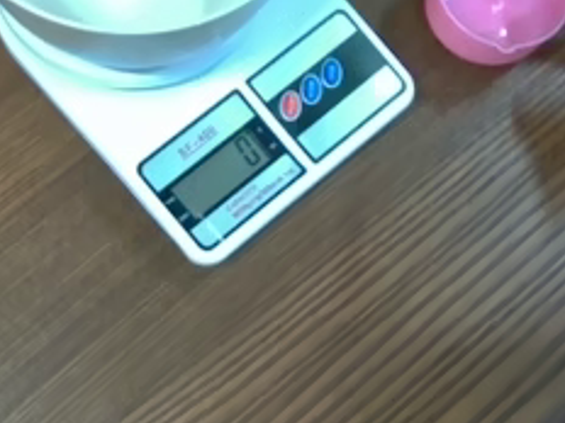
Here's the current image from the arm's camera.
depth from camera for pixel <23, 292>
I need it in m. Around 0.38 m.
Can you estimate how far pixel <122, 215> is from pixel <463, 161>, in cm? Around 18 cm.
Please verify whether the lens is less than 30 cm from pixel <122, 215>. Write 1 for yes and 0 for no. 0
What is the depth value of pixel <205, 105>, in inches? Around 16 in.
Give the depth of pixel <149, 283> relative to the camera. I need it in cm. Around 39 cm.
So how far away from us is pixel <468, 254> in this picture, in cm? Around 42 cm.
